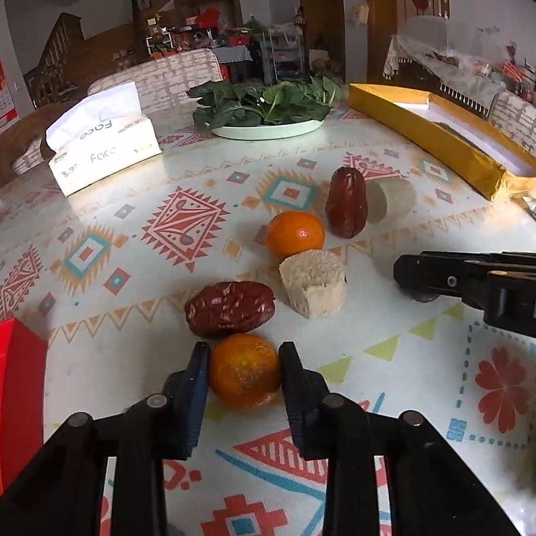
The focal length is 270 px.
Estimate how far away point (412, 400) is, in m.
0.105
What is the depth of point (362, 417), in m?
0.067
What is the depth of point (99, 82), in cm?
53.7
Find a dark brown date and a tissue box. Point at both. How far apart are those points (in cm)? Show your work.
Dark brown date: pixel (228, 308), depth ≈ 12.5 cm
Tissue box: pixel (112, 146), depth ≈ 26.3 cm
Offset across the image ≈ 23.0 cm
Depth offset = 26.3 - 12.5 = 13.8 cm
Distance = sqrt(offset across the image^2 + depth offset^2) = sqrt(23.0^2 + 13.8^2) = 26.8 cm
